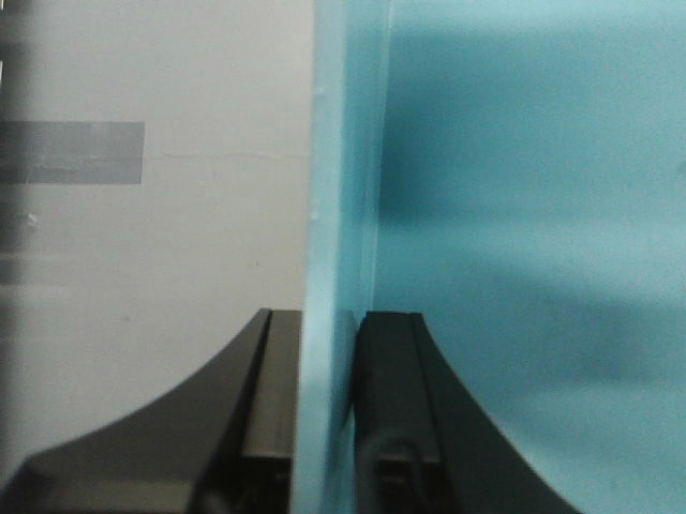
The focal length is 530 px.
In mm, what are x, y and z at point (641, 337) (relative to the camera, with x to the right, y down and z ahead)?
(93, 32, 160)

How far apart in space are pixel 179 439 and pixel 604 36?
16.5 cm

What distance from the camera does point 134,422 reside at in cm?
7.2

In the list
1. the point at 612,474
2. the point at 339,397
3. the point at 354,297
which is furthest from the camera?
the point at 612,474

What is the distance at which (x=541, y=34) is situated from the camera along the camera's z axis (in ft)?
0.552

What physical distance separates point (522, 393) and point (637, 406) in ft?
0.108

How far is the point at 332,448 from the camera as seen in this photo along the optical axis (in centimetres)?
8.2

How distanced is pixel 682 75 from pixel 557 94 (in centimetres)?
3.7

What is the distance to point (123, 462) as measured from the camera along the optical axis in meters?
0.061

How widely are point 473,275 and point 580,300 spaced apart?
32 mm

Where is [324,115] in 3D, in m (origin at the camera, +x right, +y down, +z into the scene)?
(-0.001, -0.018, 0.080)

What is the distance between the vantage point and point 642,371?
0.160 meters

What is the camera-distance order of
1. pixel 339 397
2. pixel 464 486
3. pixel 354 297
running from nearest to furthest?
1. pixel 464 486
2. pixel 339 397
3. pixel 354 297

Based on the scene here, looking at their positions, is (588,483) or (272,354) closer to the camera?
(272,354)

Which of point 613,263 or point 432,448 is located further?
point 613,263

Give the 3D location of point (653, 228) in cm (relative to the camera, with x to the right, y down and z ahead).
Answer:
(9.7, -0.1, 16.1)

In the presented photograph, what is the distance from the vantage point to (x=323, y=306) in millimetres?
79

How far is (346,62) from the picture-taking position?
85 millimetres

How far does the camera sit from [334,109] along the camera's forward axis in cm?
8.1

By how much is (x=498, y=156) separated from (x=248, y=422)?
0.120m

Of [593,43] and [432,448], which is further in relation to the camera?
[593,43]

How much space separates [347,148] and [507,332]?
10.2cm

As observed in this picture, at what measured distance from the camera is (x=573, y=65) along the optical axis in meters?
0.164
